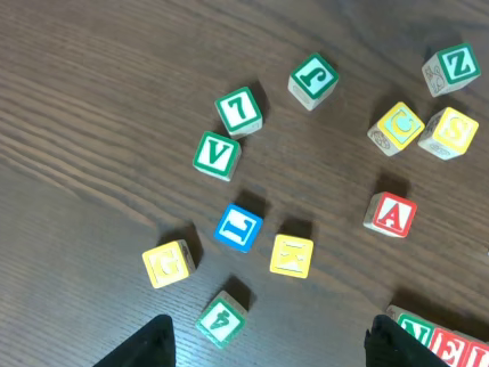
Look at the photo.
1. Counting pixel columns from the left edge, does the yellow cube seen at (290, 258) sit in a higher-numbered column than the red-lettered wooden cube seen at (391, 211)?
No.
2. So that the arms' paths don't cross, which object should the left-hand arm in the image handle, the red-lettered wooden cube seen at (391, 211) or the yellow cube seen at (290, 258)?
The yellow cube.
